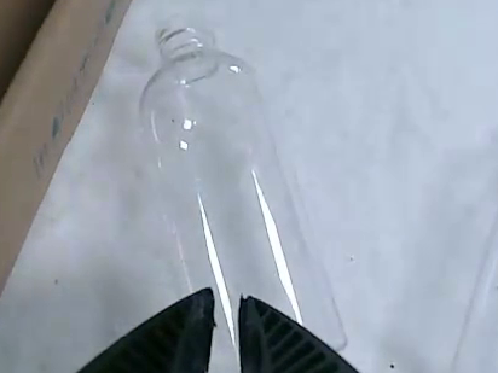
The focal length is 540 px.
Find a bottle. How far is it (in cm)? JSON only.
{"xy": [237, 227], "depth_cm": 18.9}
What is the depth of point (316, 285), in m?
0.190
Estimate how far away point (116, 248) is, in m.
0.176
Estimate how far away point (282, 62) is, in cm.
21.7
